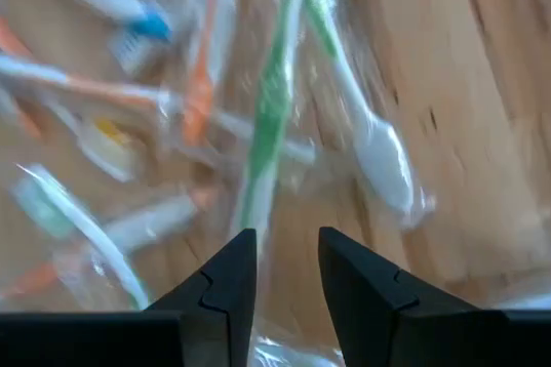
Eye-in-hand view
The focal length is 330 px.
### Estimate the straight-line distance from the gripper tips to the toothbrush at (276,83).
[A] 6.2 centimeters
[B] 11.8 centimeters
[A]

